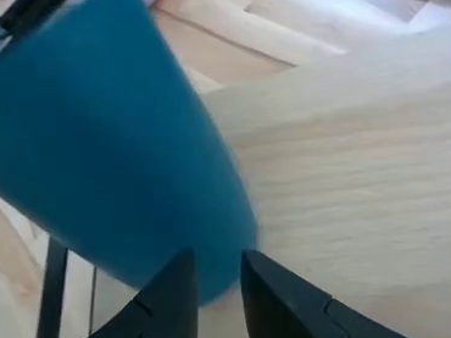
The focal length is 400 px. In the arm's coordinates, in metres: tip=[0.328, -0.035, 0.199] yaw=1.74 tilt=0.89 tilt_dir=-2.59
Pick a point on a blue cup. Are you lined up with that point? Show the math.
Blue cup: pixel (79, 129)
Going straight down, the gripper lands at: (282, 306)
Offset right in the image ≈ -0.025 m
Offset up in the image ≈ 0.028 m
Image right, in the arm's axes = (cos(yaw), sin(yaw)) = (cos(1.74), sin(1.74)) = (-0.168, 0.986)
Image up, in the arm's axes = (-sin(yaw), cos(yaw)) = (-0.986, -0.168)
Move = offset right × image right + offset up × image up = -0.025 × (-0.168, 0.986) + 0.028 × (-0.986, -0.168) = (-0.023, -0.029) m
New position = tip + move = (0.328, -0.035) + (-0.023, -0.029) = (0.305, -0.064) m
Length of the move = √((-0.023)² + (-0.029)²) = 0.037 m
Lined up (within 0.02 m)? 0.037 ≥ 0.02, so no
